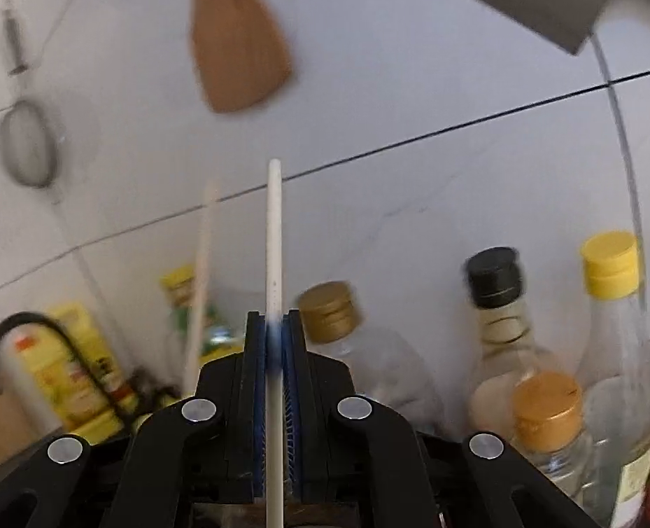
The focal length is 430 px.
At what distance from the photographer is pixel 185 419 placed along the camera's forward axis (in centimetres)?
7.5

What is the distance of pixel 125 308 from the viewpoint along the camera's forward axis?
653mm

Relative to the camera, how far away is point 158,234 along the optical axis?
482mm

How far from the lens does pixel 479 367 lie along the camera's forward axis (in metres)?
0.246

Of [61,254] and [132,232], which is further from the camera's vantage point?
[61,254]

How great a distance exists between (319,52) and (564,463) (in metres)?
0.283

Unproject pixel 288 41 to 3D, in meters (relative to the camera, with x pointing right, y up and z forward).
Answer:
(-0.022, 0.152, 0.267)

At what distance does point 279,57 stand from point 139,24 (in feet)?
0.596

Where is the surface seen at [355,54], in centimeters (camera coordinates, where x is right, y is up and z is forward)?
(2.2, 13.1, 24.9)

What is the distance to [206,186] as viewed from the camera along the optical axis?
1.276ft

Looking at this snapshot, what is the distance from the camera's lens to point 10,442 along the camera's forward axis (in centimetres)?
54.4

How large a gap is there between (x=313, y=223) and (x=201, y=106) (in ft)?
0.464

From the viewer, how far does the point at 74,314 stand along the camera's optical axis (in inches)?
25.35

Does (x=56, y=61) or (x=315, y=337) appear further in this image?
(x=56, y=61)

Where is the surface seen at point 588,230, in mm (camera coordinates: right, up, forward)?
(156, 15, 219)

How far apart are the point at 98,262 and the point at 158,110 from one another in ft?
1.215

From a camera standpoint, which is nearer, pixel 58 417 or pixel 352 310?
pixel 352 310

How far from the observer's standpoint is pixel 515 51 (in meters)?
0.196

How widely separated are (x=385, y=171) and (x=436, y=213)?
43mm

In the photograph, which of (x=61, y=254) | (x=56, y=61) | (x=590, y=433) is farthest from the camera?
(x=61, y=254)

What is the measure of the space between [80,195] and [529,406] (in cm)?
63.9

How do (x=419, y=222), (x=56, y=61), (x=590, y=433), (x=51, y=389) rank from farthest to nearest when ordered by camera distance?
(x=51, y=389) → (x=56, y=61) → (x=419, y=222) → (x=590, y=433)

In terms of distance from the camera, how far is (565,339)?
0.256 m
